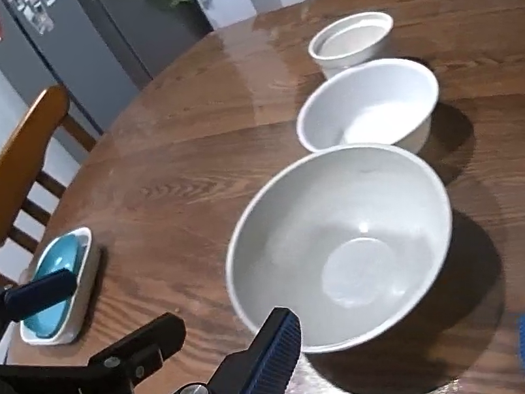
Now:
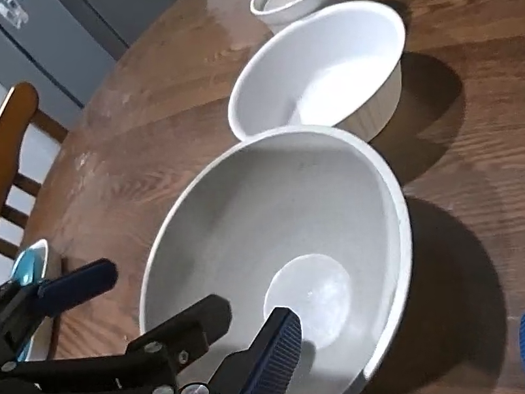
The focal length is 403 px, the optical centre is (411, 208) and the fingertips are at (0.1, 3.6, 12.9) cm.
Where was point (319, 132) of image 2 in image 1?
[381, 148]
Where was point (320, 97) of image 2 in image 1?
[363, 128]
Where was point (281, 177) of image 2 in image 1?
[346, 180]
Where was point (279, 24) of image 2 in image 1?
[334, 68]
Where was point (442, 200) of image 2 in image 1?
[459, 205]
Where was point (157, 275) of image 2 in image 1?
[240, 251]
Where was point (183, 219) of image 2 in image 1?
[262, 209]
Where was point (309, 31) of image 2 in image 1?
[358, 77]
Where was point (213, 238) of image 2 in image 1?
[284, 224]
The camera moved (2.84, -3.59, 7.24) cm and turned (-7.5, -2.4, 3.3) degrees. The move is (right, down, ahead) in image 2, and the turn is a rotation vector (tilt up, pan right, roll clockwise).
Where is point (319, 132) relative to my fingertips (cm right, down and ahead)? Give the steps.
In image 1: (381, 148)
Lens distortion: small
Corrected for the turn = (381, 148) rotated by (7.5, 2.4, -3.3) degrees = (392, 94)
Disparity in x = 392 - 319 = 73 px
Pixels from centre = 392 - 411 = -19 px
Depth = (focal length × move right - pixels from centre × move ahead) / disparity = (403 × 2.84 - (-19) × 7.24) / 73 = (1144.52 - (-137.56)) / 73 = 1282.08 / 73 = 17.6 cm
Right of the camera = (x - centre x) × depth / focal length = (319 - 411) × 17.6 / 403 = -4.0 cm
Down from the camera = (y - centre y) × depth / focal length = (132 - 208) × 17.6 / 403 = -3.3 cm
Offset = (right, down, depth) - fingertips = (-4.0, -3.3, 17.6) - (0.1, 3.6, 12.9) = (-4.1, -6.9, 4.7) cm
Is that point where the fingertips would close? no
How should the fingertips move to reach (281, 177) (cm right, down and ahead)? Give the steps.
In image 1: (346, 180)
Lens distortion: small
Corrected for the turn = (346, 180) rotated by (7.5, 2.4, -3.3) degrees = (359, 130)
Disparity in x = 359 - 281 = 78 px
Pixels from centre = 359 - 411 = -52 px
Depth = (focal length × move right - pixels from centre × move ahead) / disparity = (403 × 2.84 - (-52) × 7.24) / 78 = (1144.52 - (-376.48)) / 78 = 1521 / 78 = 19.5 cm
Right of the camera ≈ -6.5 cm
Down from the camera ≈ -1.6 cm
Offset = (right, down, depth) - fingertips = (-6.5, -1.6, 19.5) - (0.1, 3.6, 12.9) = (-6.6, -5.2, 6.6) cm
Is that point where the fingertips would close? no
